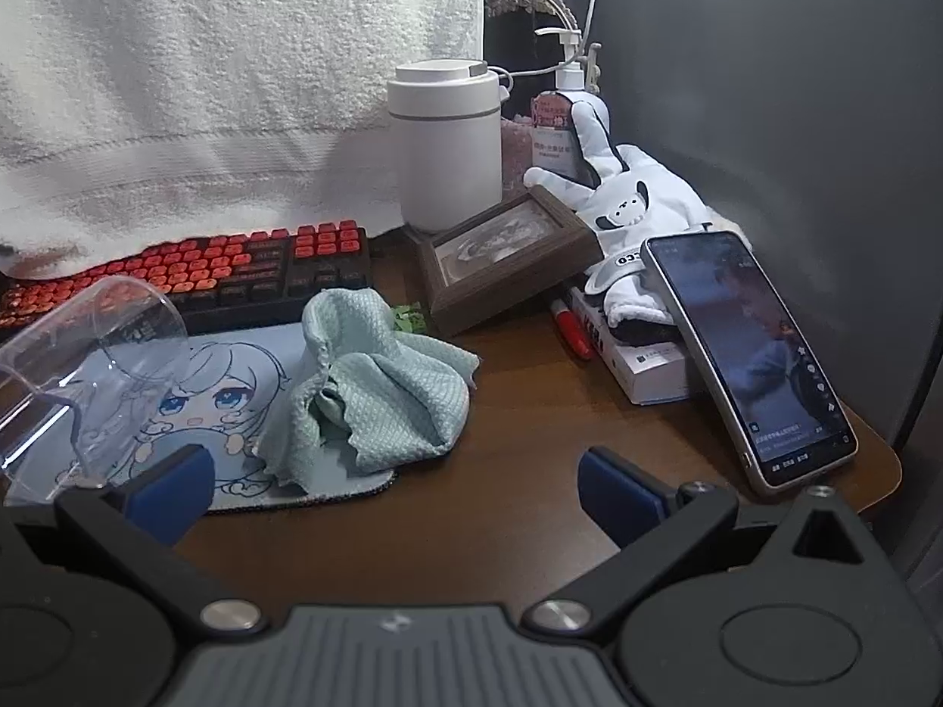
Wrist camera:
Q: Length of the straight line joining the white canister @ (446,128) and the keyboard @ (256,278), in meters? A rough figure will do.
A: 0.18
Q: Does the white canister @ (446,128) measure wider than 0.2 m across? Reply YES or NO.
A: NO
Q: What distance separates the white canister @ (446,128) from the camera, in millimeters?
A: 416
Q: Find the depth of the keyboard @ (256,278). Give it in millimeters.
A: 409
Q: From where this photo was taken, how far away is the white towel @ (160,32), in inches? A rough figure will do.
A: 16
